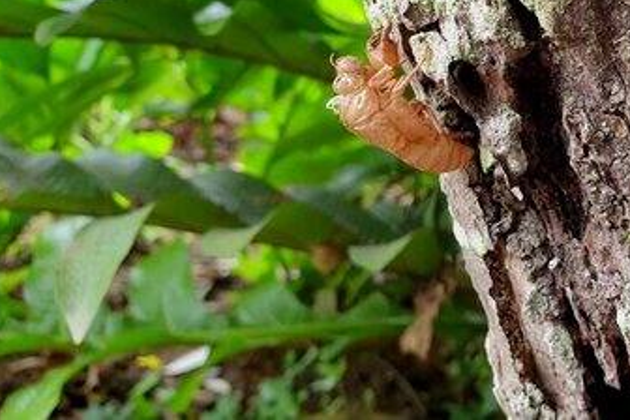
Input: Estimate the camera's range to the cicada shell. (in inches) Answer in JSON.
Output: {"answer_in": 12.8}
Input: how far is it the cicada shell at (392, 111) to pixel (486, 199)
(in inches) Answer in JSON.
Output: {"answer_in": 0.9}
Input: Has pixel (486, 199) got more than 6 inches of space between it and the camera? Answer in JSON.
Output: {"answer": true}
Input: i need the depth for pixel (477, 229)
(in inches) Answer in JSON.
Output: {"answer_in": 13.2}
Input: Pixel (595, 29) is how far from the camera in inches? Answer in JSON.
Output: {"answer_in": 12.3}
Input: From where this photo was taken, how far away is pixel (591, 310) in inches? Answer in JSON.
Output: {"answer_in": 13.1}
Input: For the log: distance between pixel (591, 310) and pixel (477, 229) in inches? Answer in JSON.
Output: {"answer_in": 1.0}
